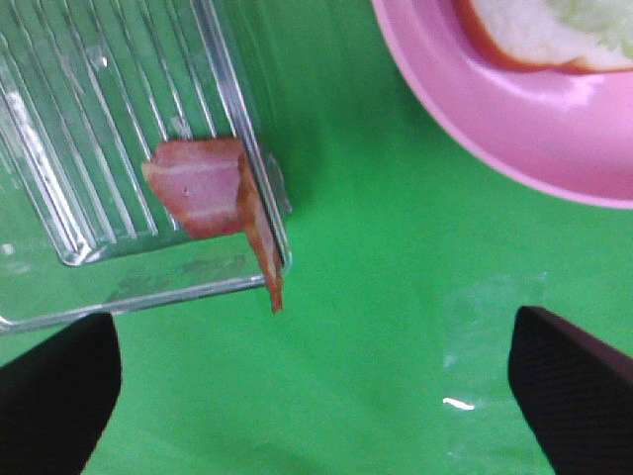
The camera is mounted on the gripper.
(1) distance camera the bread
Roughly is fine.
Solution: 18 cm
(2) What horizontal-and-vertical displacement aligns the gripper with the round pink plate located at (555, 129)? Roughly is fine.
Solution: right by 10 cm / up by 3 cm
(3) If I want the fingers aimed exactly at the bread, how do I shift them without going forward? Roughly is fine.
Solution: right by 8 cm / up by 7 cm
